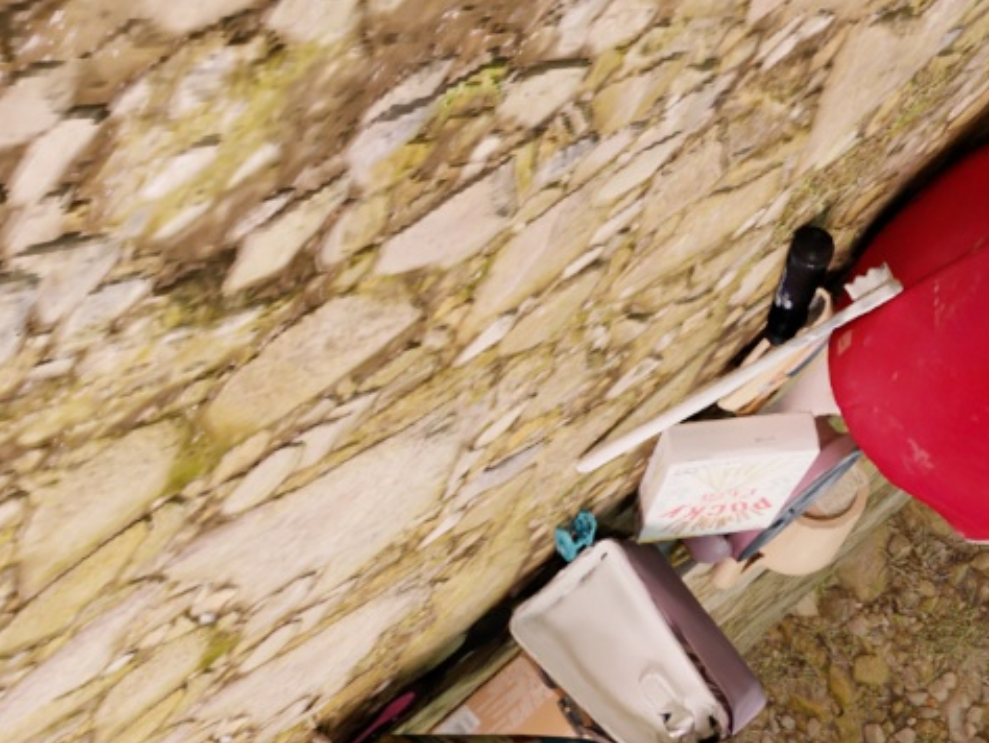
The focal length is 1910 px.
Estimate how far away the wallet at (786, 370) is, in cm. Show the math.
Edge pixels: (837, 299), (726, 413)
Physical size parallel to the image plane ≈ 8.7 cm
Size in the image = √((837 - 726)² + (413 - 299)²) = 159 px
Distance = focal length · physical size / size in the image = 1910 · 8.7 / 159 = 104.5 cm
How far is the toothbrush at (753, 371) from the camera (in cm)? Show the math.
Edge pixels: (583, 473), (892, 271)
Physical size parallel to the image plane ≈ 17.8 cm
Size in the image = √((892 - 583)² + (473 - 271)²) = 369 px
Distance = focal length · physical size / size in the image = 1910 · 17.8 / 369 = 92.1 cm
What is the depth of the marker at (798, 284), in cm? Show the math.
Edge pixels: (819, 225), (782, 343)
Physical size parallel to the image plane ≈ 6.0 cm
Size in the image = √((819 - 782)² + (343 - 225)²) = 124 px
Distance = focal length · physical size / size in the image = 1910 · 6.0 / 124 = 92.4 cm
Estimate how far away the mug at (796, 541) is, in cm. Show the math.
Edge pixels: (714, 589), (866, 475)
Physical size parallel to the image plane ≈ 14.7 cm
Size in the image = √((866 - 714)² + (589 - 475)²) = 190 px
Distance = focal length · physical size / size in the image = 1910 · 14.7 / 190 = 147.8 cm
